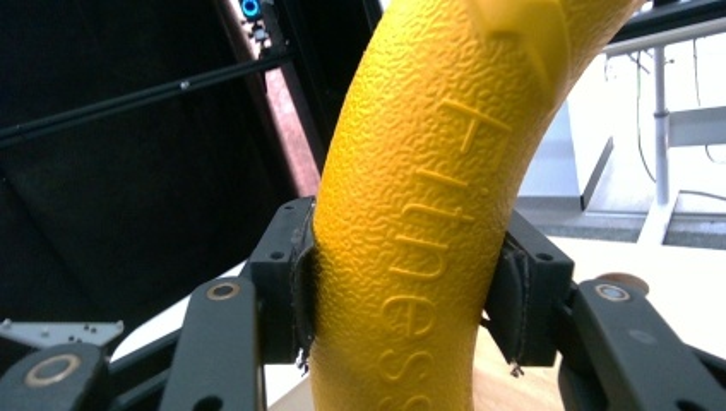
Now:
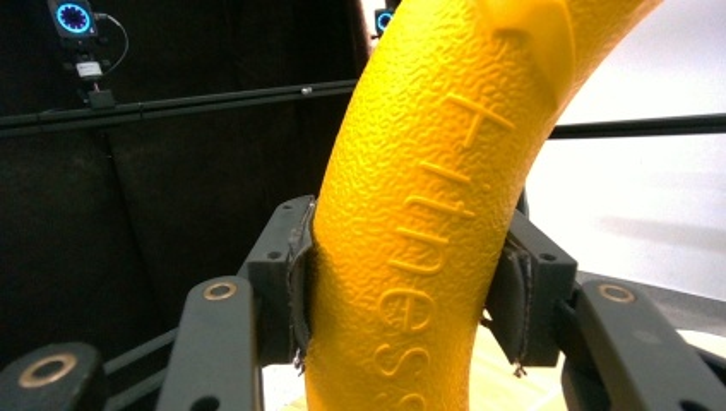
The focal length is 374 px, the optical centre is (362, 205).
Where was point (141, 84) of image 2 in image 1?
[16, 107]
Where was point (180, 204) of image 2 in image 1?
[89, 209]
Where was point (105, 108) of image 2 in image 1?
out of view
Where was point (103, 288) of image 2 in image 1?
[33, 297]
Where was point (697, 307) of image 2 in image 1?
[561, 205]
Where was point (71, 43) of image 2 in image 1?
out of view
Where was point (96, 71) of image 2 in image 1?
out of view
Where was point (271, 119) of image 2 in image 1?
[159, 116]
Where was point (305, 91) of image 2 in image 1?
[184, 86]
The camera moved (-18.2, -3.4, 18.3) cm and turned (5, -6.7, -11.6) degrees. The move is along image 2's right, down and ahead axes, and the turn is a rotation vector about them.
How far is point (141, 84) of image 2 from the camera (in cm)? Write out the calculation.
In image 1: (16, 107)
Lens distortion: small
With the camera's turn undone = (16, 107) rotated by (-5, 6.7, 11.6) degrees = (116, 92)
Parallax in x = 116 - 141 = -25 px
Pixels from centre = 116 - 362 = -246 px
Depth = (focal length * move right - pixels from centre * move ahead) / parallax = (374 * (-18.2) - (-246) * 18.3) / (-25) = (-6806.8 - (-4501.8)) / (-25) = -2305 / (-25) = 92.2 cm
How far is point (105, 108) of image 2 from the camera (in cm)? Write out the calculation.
In image 1: out of view, so can't triangulate
Depth by eye ~ 80.1 cm
